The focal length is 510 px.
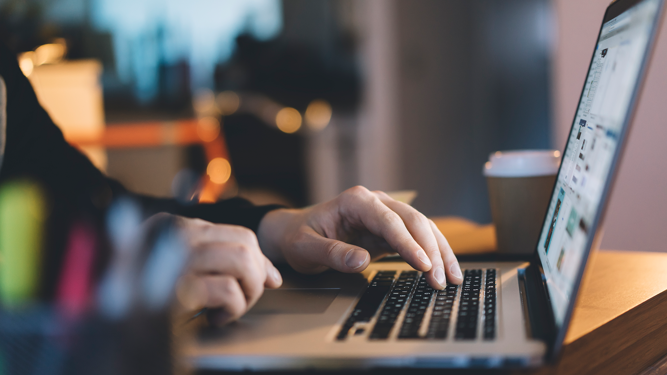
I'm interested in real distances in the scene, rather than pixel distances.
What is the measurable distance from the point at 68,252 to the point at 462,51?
12.0 ft

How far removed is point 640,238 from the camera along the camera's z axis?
133 cm

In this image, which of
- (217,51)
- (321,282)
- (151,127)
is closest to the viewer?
(321,282)

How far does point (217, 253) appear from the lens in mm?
437

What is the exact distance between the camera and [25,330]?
0.29 metres

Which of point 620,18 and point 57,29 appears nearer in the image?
point 620,18

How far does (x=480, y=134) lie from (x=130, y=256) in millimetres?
3664

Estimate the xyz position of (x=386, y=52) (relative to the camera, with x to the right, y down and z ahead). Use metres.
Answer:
(0.37, -0.94, 3.59)

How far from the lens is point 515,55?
346 centimetres

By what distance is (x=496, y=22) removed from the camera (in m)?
3.57

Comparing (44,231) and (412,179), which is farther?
(412,179)

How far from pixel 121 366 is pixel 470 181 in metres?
3.82

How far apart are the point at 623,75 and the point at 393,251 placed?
0.38 meters

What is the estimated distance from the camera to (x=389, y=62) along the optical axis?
3.60 m

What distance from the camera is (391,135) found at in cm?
368

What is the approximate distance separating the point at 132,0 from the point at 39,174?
341 centimetres

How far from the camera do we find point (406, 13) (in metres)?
3.58

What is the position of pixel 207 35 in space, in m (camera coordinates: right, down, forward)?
(-0.97, -1.17, 3.94)

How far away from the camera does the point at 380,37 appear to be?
3.60 m

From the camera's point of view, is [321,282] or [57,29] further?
[57,29]

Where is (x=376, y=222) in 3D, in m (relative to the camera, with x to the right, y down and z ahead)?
(0.05, 0.04, 0.60)

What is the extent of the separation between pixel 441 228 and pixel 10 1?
367cm

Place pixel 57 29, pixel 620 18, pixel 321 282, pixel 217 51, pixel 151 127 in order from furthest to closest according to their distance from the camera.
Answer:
pixel 217 51, pixel 57 29, pixel 151 127, pixel 321 282, pixel 620 18
